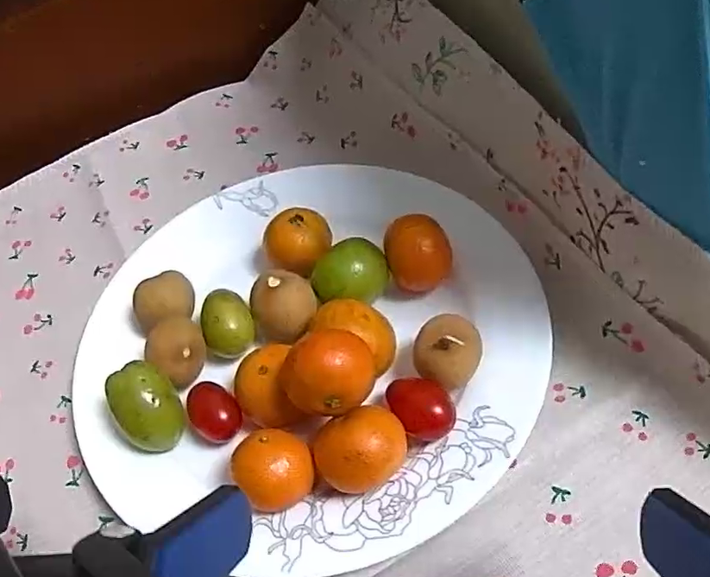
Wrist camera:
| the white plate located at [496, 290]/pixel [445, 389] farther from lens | the white plate located at [496, 290] |
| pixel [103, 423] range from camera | 25 cm |
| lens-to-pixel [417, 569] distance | 21 cm |
